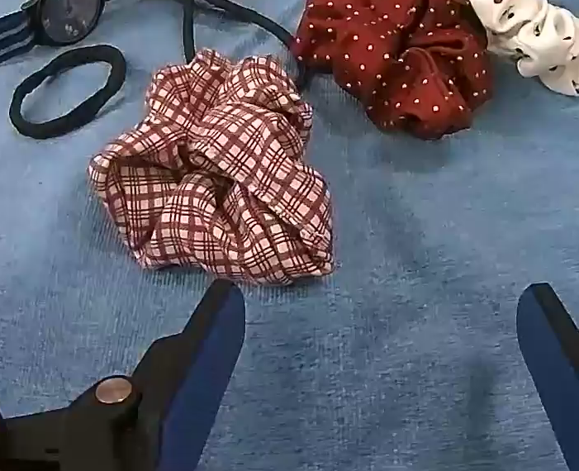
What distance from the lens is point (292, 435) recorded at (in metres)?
0.13

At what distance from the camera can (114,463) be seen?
0.07m

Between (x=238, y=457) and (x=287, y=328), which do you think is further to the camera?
(x=287, y=328)

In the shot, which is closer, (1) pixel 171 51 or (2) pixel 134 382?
(2) pixel 134 382

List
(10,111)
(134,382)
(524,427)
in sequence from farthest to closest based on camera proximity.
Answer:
(10,111), (524,427), (134,382)

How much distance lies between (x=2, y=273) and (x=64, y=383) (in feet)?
0.16

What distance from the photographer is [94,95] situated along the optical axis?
201 millimetres

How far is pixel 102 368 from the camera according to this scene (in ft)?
0.45

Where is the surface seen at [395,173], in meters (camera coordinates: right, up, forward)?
(0.038, 0.022, 0.179)

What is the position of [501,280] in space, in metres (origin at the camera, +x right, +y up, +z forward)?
(0.066, -0.016, 0.150)

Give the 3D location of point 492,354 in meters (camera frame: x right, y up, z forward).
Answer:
(0.057, -0.036, 0.137)

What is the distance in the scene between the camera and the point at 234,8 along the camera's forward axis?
0.23 metres

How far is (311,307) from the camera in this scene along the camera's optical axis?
0.489 feet

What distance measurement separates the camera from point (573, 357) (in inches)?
3.18

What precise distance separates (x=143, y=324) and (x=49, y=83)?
13.5 centimetres

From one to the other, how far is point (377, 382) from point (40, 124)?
0.538 feet

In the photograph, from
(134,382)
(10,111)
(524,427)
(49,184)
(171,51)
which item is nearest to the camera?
(134,382)

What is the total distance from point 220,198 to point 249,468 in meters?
0.08

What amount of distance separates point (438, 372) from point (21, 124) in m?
0.19

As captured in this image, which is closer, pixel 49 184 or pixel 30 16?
pixel 49 184

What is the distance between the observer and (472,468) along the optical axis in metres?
0.12

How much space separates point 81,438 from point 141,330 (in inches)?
2.91

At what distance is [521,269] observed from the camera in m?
0.15
